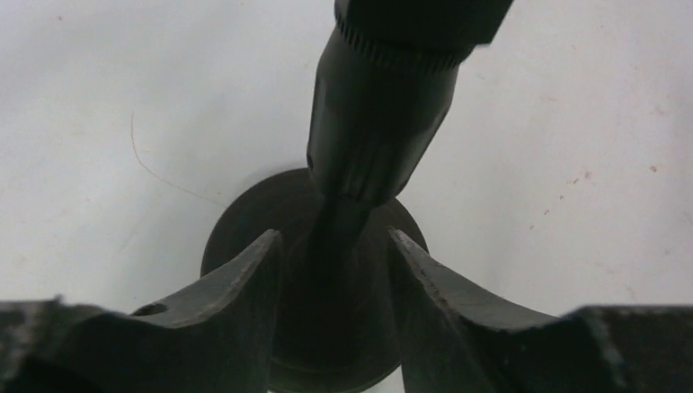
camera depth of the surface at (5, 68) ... 8.6 inches.
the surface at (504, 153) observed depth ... 9.3 inches.
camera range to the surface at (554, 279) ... 8.1 inches.
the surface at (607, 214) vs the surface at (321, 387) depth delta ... 2.5 inches.
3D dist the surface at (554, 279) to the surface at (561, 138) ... 3.7 inches.
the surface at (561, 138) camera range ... 9.7 inches.
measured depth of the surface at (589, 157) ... 9.6 inches.
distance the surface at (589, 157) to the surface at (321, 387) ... 8.2 inches.
